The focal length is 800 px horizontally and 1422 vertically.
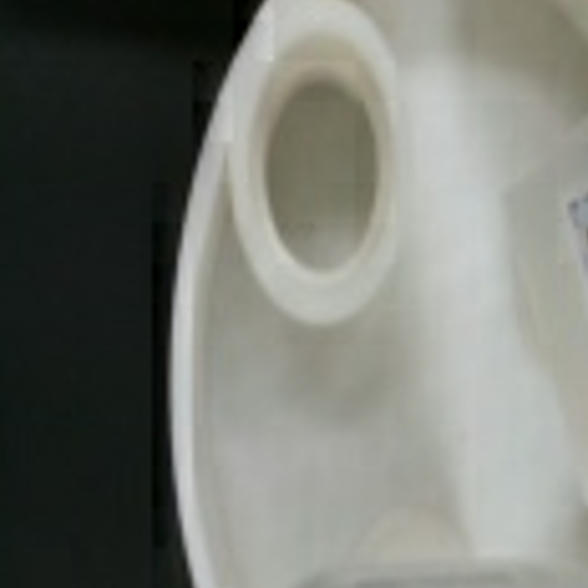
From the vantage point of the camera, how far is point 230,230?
0.16 m

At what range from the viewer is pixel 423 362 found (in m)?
0.16

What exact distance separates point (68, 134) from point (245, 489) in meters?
0.06

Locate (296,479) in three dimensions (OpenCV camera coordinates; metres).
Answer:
(0.001, 0.021, 0.166)

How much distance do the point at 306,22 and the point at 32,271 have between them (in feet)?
0.22

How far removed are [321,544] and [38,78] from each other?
79 mm

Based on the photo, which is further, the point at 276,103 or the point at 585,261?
the point at 276,103

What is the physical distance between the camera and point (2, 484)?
174 mm

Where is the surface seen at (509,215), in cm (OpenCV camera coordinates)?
(4.5, -0.9, 16.2)

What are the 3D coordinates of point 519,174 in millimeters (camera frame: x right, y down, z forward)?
(48, -14, 166)

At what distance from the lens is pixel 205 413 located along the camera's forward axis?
0.517 feet

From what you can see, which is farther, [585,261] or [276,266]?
[276,266]

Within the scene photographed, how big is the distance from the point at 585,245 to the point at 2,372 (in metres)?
0.12

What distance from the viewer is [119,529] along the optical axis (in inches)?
6.82

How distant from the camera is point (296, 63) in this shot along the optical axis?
15.9 centimetres

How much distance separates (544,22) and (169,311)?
8.6 centimetres

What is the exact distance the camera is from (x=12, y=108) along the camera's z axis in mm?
175

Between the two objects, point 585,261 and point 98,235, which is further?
point 98,235

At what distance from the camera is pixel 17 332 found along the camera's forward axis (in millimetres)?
174

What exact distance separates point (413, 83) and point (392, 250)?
0.02 meters

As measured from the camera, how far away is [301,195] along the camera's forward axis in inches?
6.61
